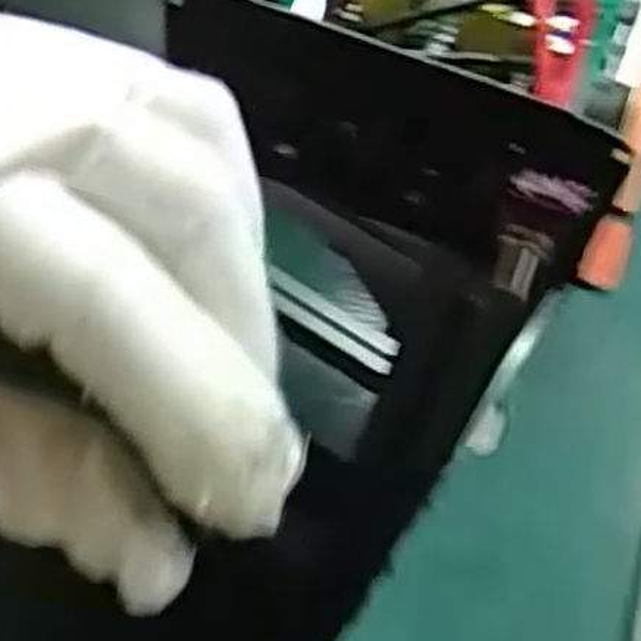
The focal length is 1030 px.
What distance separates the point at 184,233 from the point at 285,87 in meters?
0.15

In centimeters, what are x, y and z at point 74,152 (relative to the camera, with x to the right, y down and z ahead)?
(-3.5, -2.4, 14.1)

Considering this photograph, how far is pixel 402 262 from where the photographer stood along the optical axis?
0.37 m

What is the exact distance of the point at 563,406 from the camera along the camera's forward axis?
0.964ft

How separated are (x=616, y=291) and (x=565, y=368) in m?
0.03

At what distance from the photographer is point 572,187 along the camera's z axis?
26.2 cm

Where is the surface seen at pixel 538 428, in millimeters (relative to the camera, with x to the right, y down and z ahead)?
(59, 29, 289)

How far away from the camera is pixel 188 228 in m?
0.14

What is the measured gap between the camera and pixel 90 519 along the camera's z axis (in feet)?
0.50

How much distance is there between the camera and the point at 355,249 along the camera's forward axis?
15.13 inches

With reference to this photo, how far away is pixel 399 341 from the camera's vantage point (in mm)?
409

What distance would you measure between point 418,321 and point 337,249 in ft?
0.13

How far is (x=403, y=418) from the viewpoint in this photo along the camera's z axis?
41.6cm

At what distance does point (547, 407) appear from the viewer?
293 mm

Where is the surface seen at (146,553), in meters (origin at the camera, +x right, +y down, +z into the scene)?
(-0.026, 0.034, 0.152)
